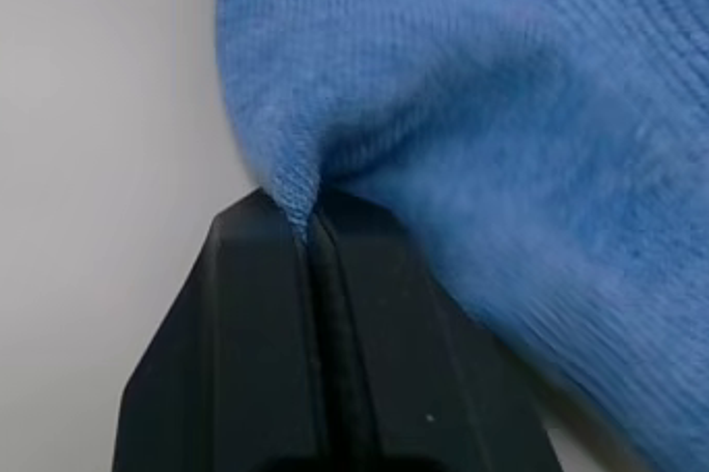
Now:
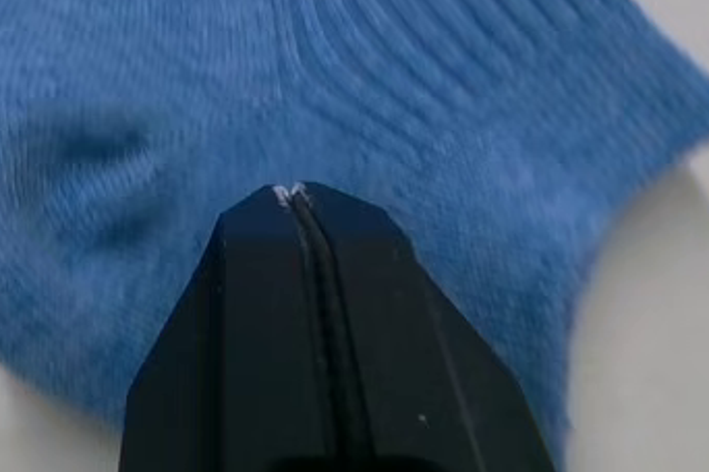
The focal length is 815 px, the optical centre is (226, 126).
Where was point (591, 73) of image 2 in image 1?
moved
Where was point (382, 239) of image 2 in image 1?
on the gripper
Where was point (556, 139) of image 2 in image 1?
moved
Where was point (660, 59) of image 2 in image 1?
moved
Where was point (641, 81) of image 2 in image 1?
moved
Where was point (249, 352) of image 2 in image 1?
on the gripper
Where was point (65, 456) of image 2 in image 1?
out of view
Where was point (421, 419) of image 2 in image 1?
on the gripper
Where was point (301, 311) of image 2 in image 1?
on the gripper
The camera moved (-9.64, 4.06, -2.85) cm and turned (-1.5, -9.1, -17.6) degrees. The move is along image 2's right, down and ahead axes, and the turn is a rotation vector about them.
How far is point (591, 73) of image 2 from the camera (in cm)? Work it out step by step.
Same point in image 1: it moved, so can't triangulate
Depth by eye ≈ 10.3 cm
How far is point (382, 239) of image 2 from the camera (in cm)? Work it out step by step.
Same point in image 1: it moves with the camera, so can't triangulate
Depth by eye ≈ 7.7 cm
